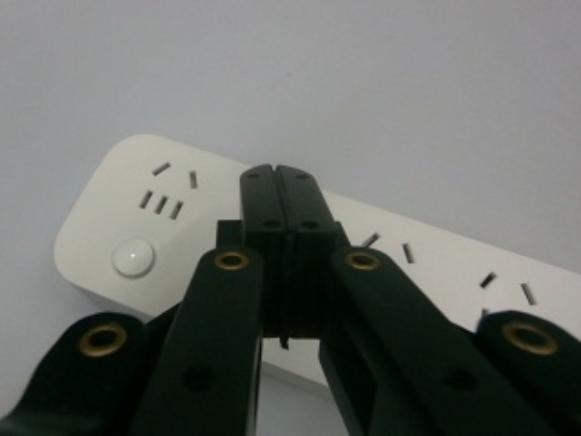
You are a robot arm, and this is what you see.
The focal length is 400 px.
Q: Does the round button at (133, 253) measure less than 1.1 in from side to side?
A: Yes.
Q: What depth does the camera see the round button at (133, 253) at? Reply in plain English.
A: From the lens, the round button at (133, 253) is about 141 mm away.
